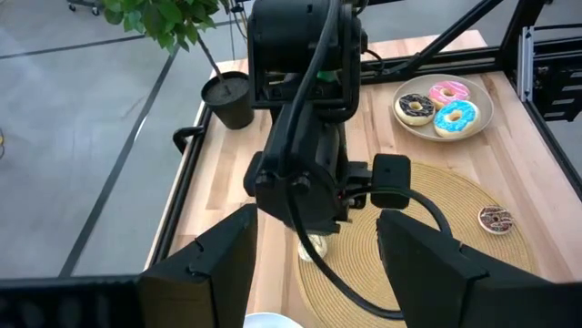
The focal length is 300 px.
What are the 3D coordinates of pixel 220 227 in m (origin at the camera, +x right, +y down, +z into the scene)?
(-0.021, 0.017, 0.083)

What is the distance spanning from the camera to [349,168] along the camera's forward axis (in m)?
0.326

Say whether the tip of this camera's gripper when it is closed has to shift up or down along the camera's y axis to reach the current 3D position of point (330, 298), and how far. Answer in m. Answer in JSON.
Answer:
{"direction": "down", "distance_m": 0.187}

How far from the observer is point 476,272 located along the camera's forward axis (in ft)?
0.199

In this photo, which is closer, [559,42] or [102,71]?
[559,42]

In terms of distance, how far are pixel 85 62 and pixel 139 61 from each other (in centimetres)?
67.6

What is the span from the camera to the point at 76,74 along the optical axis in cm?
288.9

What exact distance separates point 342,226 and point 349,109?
347 mm

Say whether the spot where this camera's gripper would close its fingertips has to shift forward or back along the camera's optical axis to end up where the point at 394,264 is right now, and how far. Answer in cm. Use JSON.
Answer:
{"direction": "back", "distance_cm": 1.8}

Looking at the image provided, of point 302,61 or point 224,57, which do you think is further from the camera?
point 224,57

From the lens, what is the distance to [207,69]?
2520mm

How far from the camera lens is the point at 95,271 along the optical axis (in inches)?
60.26

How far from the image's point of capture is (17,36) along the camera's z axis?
3.672 m

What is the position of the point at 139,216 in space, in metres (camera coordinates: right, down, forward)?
(-0.892, 0.287, 1.699)

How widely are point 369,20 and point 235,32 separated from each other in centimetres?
123.7

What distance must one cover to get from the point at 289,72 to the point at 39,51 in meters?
4.490

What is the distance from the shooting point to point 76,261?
5.236 ft

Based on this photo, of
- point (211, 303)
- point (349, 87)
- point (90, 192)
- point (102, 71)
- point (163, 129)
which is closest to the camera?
point (211, 303)

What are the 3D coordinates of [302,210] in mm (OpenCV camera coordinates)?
(7, 33, 223)

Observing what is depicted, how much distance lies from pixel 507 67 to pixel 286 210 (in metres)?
0.735

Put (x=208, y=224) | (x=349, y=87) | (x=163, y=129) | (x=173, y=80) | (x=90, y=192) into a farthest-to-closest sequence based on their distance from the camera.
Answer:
(x=173, y=80)
(x=163, y=129)
(x=90, y=192)
(x=208, y=224)
(x=349, y=87)

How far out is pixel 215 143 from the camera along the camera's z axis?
0.717m

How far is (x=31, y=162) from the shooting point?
217.7cm

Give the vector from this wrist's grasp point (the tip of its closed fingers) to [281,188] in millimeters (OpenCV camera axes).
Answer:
(-18, -5, 92)

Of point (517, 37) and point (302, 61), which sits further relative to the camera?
point (517, 37)

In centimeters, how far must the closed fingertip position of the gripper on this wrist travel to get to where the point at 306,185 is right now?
8.7

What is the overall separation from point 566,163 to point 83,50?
4.033m
